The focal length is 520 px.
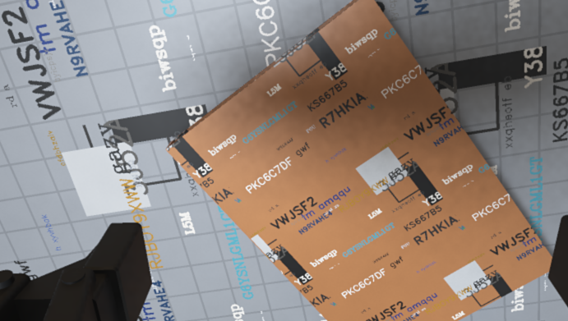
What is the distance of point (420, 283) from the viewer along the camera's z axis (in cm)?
27.4

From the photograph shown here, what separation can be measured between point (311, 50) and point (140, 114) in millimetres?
90

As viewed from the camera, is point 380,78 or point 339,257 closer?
point 380,78

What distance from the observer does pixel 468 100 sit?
243mm

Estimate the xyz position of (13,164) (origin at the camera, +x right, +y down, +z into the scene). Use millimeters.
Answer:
(-138, 2, 270)

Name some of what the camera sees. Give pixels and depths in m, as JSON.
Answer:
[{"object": "book", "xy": [363, 186], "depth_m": 0.252}]

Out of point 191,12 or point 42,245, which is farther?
point 42,245

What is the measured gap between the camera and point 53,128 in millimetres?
260

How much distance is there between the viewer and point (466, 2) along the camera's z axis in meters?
0.23

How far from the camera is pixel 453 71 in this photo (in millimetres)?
238

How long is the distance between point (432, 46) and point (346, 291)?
13.5 centimetres

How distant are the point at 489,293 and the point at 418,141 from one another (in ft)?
0.32

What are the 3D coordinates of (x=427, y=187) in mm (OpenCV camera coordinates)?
(70, 13, 251)

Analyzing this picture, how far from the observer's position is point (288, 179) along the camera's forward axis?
0.830 ft

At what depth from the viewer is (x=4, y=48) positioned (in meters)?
0.24

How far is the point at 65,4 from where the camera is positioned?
0.772 feet

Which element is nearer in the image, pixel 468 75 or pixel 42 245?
pixel 468 75

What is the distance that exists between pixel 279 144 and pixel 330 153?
25 millimetres
